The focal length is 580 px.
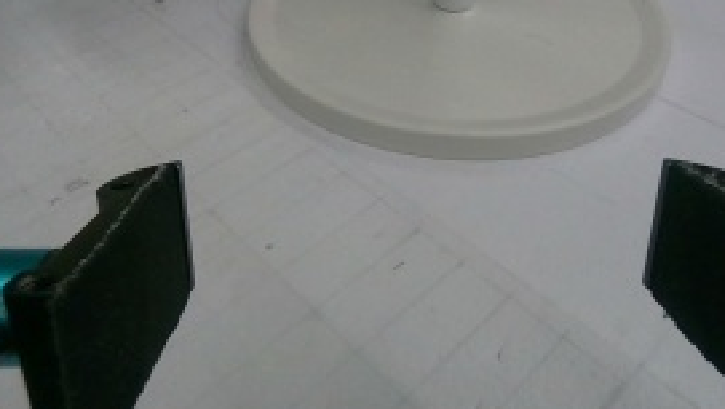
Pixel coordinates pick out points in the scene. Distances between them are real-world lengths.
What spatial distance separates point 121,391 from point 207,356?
0.10m

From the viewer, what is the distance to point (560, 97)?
0.23 metres

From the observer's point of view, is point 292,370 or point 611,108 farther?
point 611,108

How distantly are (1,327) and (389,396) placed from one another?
0.11 metres

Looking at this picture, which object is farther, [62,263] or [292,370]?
[292,370]

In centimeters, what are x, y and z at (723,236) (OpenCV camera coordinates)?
(5.3, 0.5, 8.6)

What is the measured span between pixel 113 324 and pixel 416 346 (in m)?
0.11

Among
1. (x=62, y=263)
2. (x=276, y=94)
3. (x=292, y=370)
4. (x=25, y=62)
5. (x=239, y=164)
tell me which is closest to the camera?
(x=62, y=263)

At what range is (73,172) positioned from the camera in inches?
8.87

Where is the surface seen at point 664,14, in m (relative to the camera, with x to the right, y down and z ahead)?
(0.148, -0.093, 0.281)

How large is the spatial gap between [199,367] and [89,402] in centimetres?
10.1

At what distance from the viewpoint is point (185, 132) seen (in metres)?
0.24

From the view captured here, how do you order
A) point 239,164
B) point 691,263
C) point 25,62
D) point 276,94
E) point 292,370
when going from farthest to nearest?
point 25,62, point 276,94, point 239,164, point 292,370, point 691,263

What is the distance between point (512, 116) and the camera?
228mm

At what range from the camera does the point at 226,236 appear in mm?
203

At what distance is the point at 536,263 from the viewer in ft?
0.64

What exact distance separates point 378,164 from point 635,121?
0.365 feet

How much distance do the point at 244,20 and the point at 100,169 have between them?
0.12 m

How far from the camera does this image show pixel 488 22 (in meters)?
0.28

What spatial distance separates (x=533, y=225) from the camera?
20.4 centimetres

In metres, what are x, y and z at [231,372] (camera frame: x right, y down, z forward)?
(-0.037, 0.048, 0.169)

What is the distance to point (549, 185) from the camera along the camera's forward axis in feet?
0.71

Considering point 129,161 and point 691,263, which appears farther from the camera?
point 129,161
